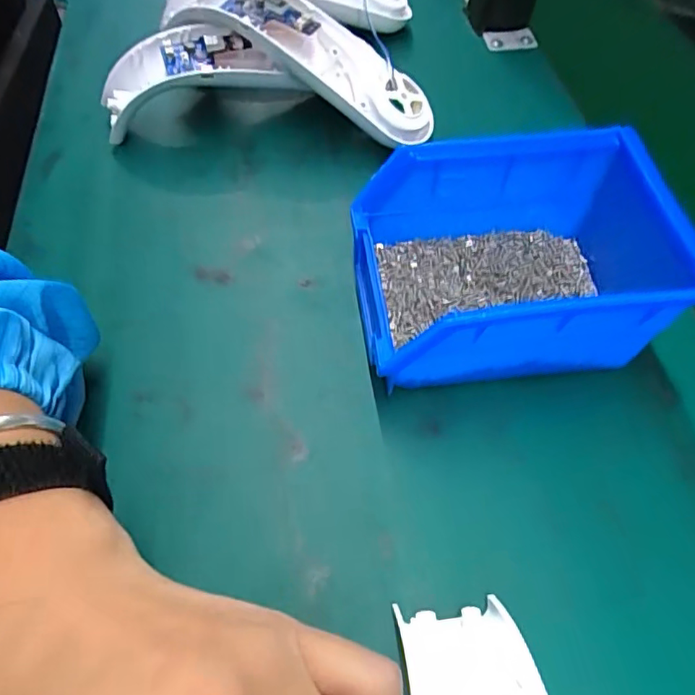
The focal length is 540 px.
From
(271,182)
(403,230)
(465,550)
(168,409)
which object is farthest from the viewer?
(271,182)

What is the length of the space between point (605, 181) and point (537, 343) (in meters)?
0.11

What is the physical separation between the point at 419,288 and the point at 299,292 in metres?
0.07

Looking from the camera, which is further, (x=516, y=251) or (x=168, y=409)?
(x=516, y=251)

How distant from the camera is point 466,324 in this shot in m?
0.22

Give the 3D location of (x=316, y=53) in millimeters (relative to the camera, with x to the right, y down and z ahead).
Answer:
(-22, -204, 387)

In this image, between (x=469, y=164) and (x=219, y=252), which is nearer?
(x=469, y=164)

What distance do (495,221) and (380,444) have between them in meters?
0.14

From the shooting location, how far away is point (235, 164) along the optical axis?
37.6 cm

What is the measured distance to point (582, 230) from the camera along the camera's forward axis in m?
0.32

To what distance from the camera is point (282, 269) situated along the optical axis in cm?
32.4

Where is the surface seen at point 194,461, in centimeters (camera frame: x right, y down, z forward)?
(-7.2, 5.4, 25.3)

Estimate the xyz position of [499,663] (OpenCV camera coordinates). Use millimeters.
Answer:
(53, 112, 190)

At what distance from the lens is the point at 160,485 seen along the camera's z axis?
245mm

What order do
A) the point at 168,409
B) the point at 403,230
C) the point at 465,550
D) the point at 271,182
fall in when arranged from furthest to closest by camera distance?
the point at 271,182 → the point at 403,230 → the point at 168,409 → the point at 465,550

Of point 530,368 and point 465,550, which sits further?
point 530,368

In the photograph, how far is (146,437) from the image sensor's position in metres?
0.26

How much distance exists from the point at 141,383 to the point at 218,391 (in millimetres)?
41

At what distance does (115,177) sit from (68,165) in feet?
0.12

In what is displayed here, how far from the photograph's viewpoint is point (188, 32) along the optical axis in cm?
37.5

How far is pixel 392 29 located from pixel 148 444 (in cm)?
39.4

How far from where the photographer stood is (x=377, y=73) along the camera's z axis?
1.196 feet

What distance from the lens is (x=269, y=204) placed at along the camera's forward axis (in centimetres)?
35.4
